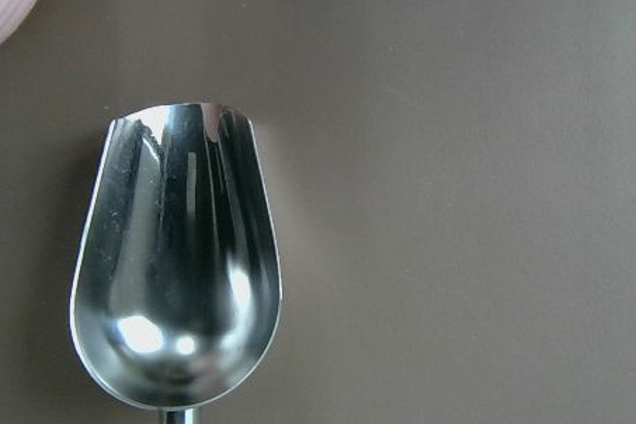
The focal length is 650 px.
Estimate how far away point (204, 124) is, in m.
0.329
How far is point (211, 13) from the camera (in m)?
0.341
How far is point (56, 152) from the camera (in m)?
0.342
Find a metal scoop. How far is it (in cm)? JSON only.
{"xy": [173, 264], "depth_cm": 31.8}
